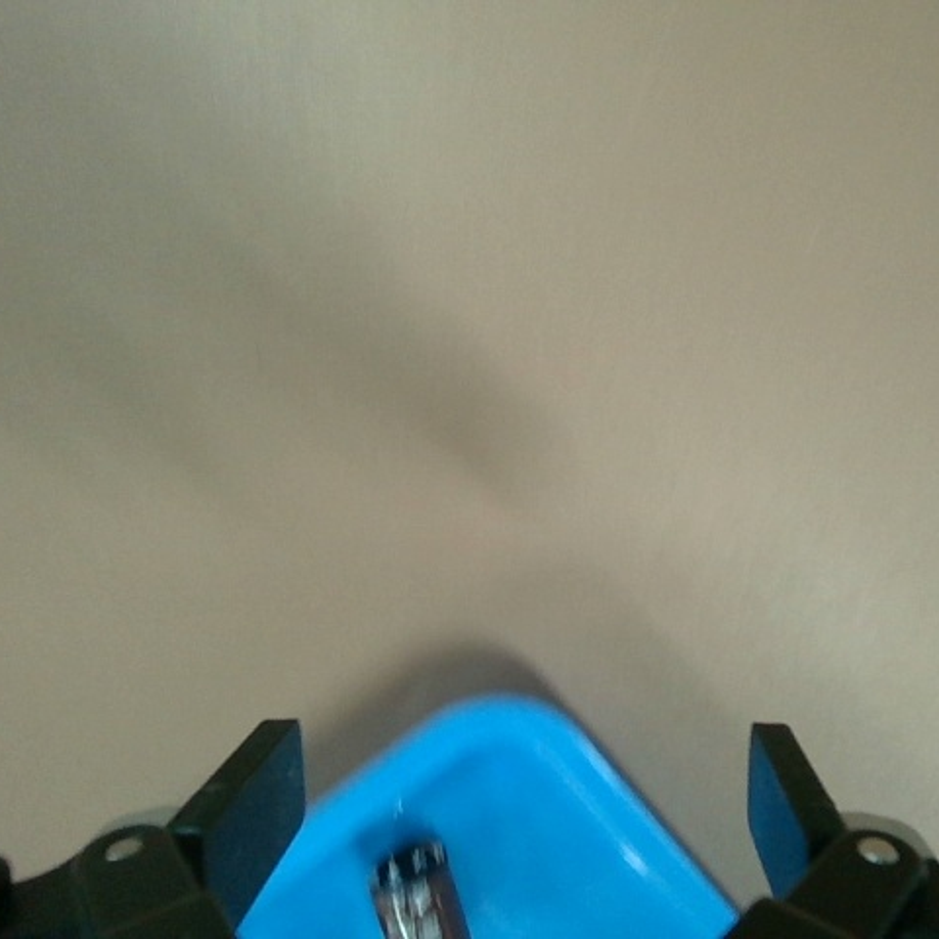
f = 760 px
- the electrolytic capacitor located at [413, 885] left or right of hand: Left.
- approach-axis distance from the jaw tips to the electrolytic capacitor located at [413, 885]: 82 mm.
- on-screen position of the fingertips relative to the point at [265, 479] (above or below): Below.
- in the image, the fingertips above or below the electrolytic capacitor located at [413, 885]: Above.
